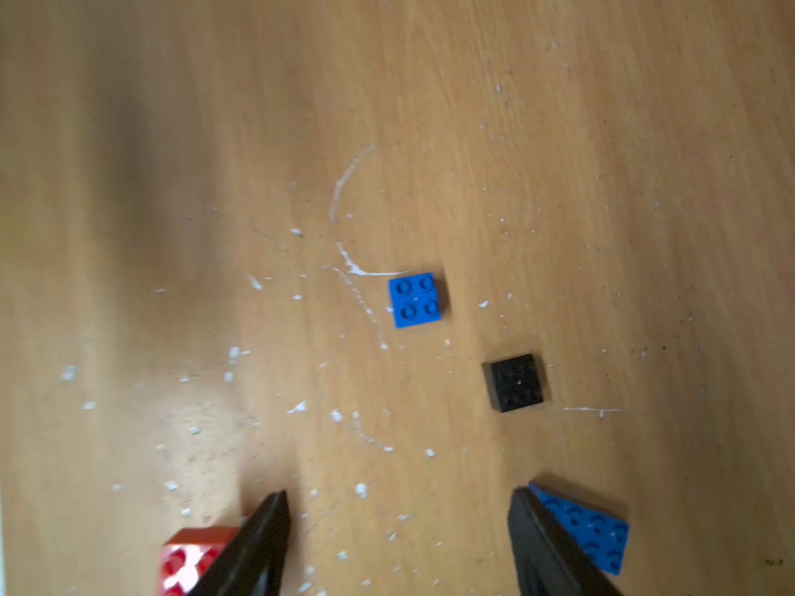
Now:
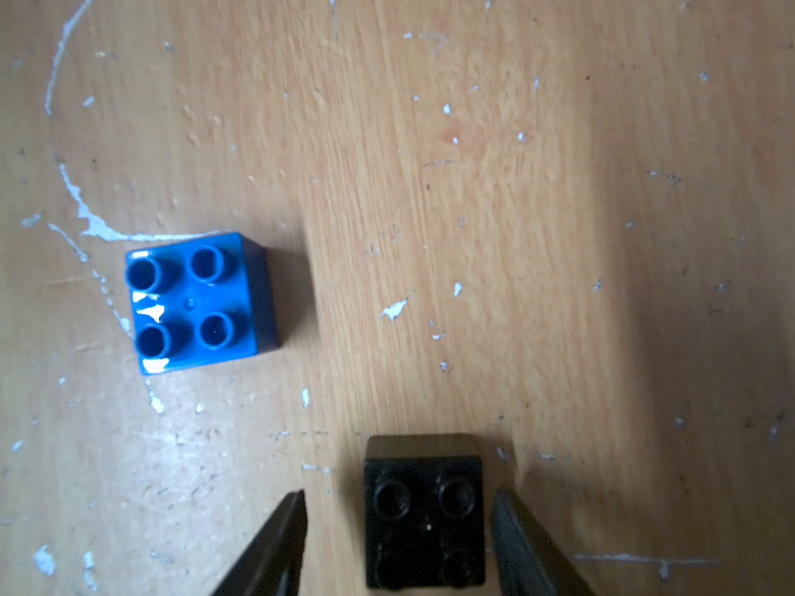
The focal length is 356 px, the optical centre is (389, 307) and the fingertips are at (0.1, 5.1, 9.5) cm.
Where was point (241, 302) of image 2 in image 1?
[435, 298]
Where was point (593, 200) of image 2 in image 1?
[563, 258]
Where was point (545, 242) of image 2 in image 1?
[545, 275]
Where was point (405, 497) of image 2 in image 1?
[510, 372]
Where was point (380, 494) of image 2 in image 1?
[501, 372]
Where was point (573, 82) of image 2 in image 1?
[554, 209]
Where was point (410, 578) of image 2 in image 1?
[514, 404]
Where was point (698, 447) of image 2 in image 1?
[613, 361]
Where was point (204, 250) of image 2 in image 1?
[423, 278]
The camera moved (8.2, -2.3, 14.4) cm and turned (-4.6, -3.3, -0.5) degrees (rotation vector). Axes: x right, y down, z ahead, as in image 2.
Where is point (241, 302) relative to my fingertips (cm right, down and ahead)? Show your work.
Same point in image 1: (435, 298)
Lens distortion: small
With the camera's turn undone = (435, 298) rotated by (4.6, 3.3, 0.5) degrees = (457, 270)
Parallax in x = 457 - 241 = 216 px
Pixels from centre = 457 - 389 = 68 px
Depth = (focal length × move right - pixels from centre × move ahead) / parallax = (356 × 8.2 - 68 × 14.4) / 216 = (2919.2 - 979.2) / 216 = 1940 / 216 = 9.0 cm
Right of the camera = (x - centre x) × depth / focal length = (241 - 389) × 9.0 / 356 = -3.7 cm
Down from the camera = (y - centre y) × depth / focal length = (302 - 307) × 9.0 / 356 = -0.1 cm
From the fingertips = (right, down, depth) - fingertips = (-3.7, -0.1, 9.0) - (0.1, 5.1, 9.5) = (-3.8, -5.2, -0.5) cm
Between the fingers? no
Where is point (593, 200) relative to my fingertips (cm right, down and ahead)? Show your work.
Same point in image 1: (563, 258)
Lens distortion: small
With the camera's turn undone = (563, 258) rotated by (4.6, 3.3, 0.5) degrees = (593, 228)
Parallax in y = 228 - 200 = 28 px
Pixels from centre = 228 - 307 = -79 px
Depth = (focal length × move down - pixels from centre × move ahead) / parallax = (356 × (-2.3) - (-79) × 14.4) / 28 = (-818.8 - (-1137.6)) / 28 = 318.8 / 28 = 11.4 cm
Right of the camera ≈ 6.5 cm
Down from the camera ≈ -3.2 cm
From the fingertips = (right, down, depth) - fingertips = (6.5, -3.2, 11.4) - (0.1, 5.1, 9.5) = (6.4, -8.3, 1.9) cm
Between the fingers? no
